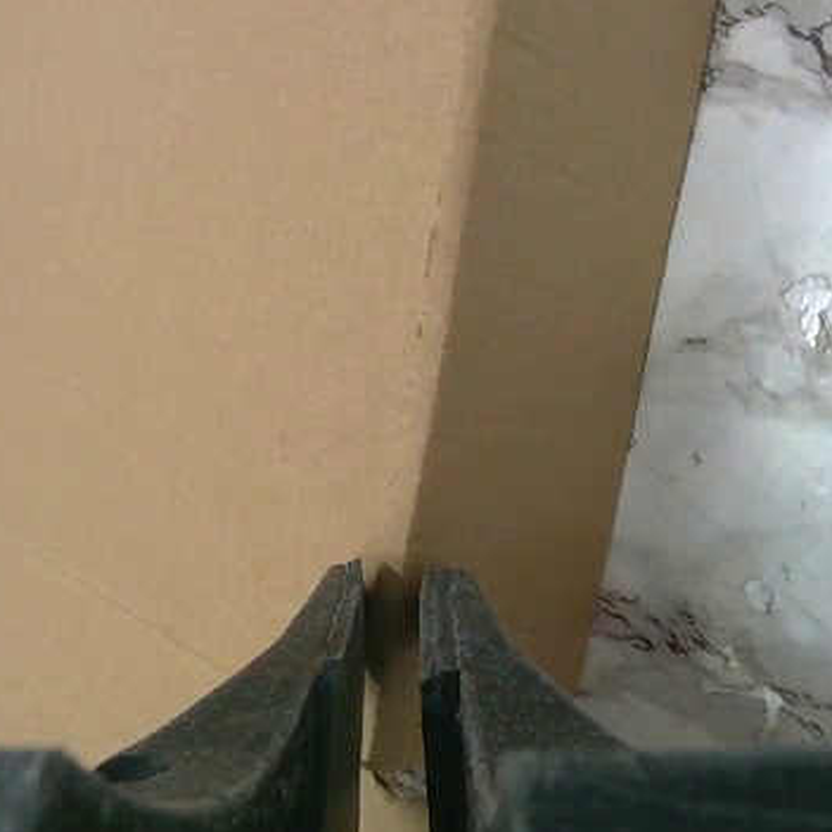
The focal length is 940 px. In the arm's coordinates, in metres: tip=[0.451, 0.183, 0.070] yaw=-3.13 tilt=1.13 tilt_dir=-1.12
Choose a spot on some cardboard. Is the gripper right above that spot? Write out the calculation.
Cardboard: pixel (290, 193)
Spot straight below the gripper: (544, 578)
Error right in the picture ≈ -0.023 m
Error up in the picture ≈ 0.069 m
Picture right, in the arm's axes = (cos(yaw), sin(yaw)) = (cos(-3.13), sin(-3.13)) = (-1.000, -0.012)
Picture up, in the arm's axes = (-sin(yaw), cos(yaw)) = (0.012, -1.000)
Move = error right * picture right + error up * picture up = -0.023 * (-1.000, -0.012) + 0.069 * (0.012, -1.000) = (0.024, -0.069) m
Goal = tip + move = (0.451, 0.183) + (0.024, -0.069) = (0.475, 0.114) m
Distance to move = sqrt(0.024^2 + (-0.069)^2) = 0.073 m
Lined up (within 0.02 m)? 0.073 >= 0.02, so no
